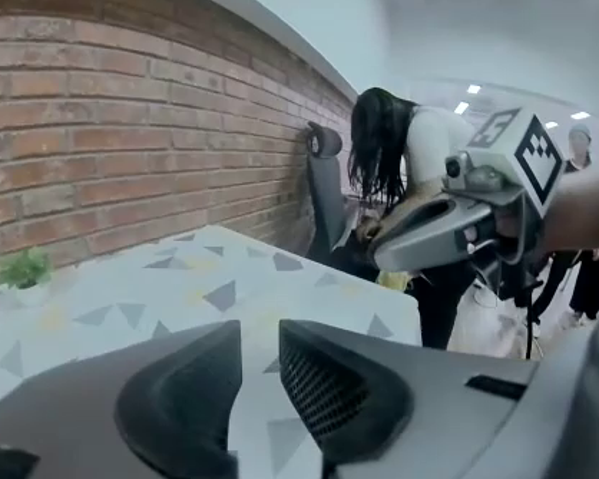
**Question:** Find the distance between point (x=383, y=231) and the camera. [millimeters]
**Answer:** 208 mm.

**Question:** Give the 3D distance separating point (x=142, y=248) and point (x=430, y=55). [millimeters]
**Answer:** 3363 mm.

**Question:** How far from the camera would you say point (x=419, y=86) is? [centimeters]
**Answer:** 221.5 cm.

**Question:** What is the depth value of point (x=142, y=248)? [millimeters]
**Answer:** 459 mm.

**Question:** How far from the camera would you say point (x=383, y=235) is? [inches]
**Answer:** 7.9 in.

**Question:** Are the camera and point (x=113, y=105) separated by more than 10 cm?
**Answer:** Yes.

